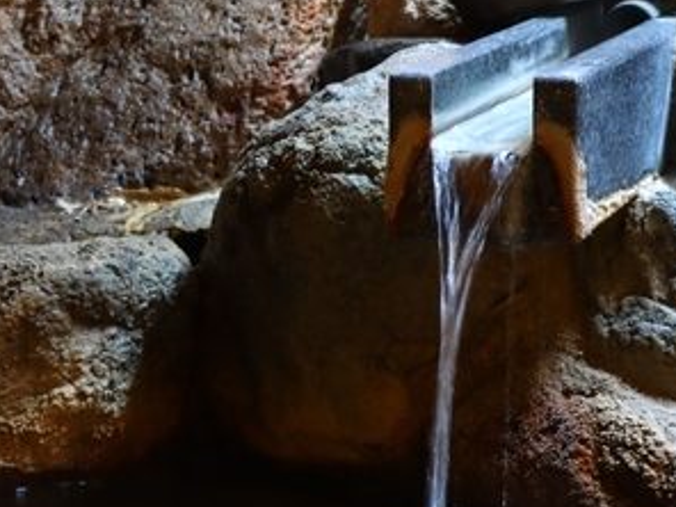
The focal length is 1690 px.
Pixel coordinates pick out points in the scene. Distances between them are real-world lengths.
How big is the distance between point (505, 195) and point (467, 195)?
126 millimetres

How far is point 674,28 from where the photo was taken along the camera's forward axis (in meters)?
5.44

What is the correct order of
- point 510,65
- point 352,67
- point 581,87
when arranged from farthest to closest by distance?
point 352,67, point 510,65, point 581,87

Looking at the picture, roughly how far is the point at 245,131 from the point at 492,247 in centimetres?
210

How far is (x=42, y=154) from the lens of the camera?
22.4 feet

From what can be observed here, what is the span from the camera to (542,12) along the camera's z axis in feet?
21.2

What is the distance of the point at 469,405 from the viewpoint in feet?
16.9

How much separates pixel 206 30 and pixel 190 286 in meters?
1.72

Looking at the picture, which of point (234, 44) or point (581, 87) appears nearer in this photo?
point (581, 87)

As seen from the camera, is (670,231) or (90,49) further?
(90,49)

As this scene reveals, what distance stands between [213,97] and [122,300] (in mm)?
1726

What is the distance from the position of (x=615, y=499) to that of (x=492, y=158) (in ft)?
3.40

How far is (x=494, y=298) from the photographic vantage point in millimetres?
5127

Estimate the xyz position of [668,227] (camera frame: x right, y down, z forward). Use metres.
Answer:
(0.94, -0.07, 4.98)

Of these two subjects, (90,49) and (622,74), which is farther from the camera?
(90,49)

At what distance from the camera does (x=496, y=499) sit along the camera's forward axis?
16.7ft

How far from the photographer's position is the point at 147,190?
6790mm

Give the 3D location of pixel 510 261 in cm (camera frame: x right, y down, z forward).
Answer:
(51, 2, 509)

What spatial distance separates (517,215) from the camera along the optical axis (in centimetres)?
477

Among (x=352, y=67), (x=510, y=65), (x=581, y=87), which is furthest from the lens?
(x=352, y=67)

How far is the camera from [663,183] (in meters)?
5.25

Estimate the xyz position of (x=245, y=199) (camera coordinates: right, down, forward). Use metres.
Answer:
(-0.30, -0.17, 5.49)

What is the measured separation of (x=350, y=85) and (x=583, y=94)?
1.19 meters
